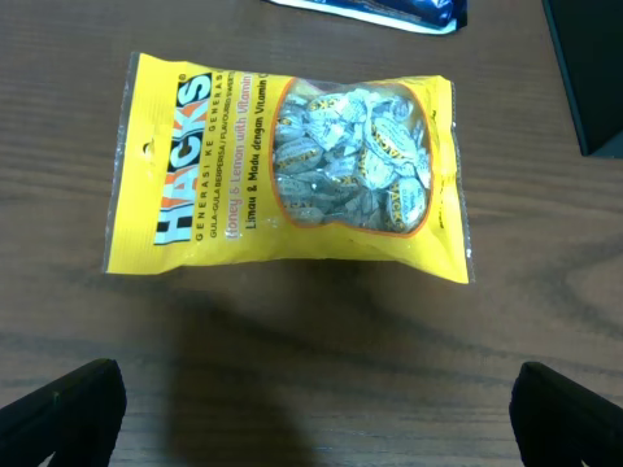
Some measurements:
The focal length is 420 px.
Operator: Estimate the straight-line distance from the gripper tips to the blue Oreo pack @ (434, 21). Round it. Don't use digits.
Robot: Ten inches.
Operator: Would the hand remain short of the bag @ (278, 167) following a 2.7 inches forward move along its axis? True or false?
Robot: True.
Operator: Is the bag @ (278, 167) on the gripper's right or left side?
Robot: Left.
